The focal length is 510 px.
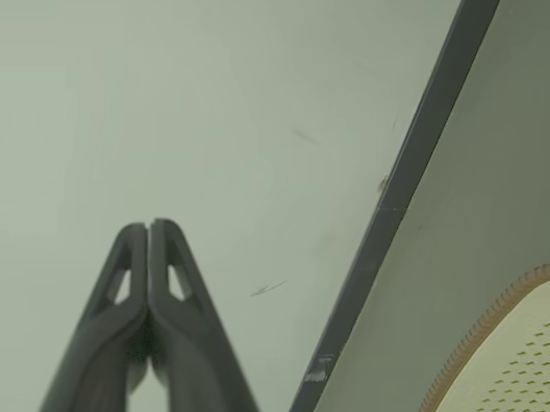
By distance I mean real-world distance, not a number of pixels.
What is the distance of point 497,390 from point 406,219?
32.3 cm

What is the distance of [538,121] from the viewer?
0.61 meters

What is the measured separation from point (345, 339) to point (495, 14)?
51.9cm

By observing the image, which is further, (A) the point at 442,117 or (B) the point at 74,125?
(A) the point at 442,117

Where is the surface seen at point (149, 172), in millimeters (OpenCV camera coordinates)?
(-148, -41, 617)

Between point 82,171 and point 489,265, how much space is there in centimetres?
47.3

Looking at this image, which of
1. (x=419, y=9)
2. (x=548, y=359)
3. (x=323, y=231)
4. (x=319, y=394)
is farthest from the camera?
(x=319, y=394)

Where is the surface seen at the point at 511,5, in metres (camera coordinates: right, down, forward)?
(0.246, -0.214, 0.641)

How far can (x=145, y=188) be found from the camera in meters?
0.63

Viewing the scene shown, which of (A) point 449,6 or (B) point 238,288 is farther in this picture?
(B) point 238,288

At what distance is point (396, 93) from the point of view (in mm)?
676

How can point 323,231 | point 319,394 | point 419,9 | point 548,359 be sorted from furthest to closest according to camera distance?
1. point 319,394
2. point 323,231
3. point 419,9
4. point 548,359

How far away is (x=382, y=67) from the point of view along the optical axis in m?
0.65

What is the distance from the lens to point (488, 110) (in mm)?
670

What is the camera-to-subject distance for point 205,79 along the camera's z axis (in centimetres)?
57.5

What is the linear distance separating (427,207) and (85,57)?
480 mm

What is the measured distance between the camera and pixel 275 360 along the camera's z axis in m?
0.91

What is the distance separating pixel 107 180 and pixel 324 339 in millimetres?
484

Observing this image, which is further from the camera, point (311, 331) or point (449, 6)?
point (311, 331)

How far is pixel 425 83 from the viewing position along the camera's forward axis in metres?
0.68

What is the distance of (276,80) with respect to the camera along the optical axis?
0.61 m

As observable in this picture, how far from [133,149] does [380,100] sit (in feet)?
0.98

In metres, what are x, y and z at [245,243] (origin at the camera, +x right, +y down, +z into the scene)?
(-0.040, 0.053, 0.734)
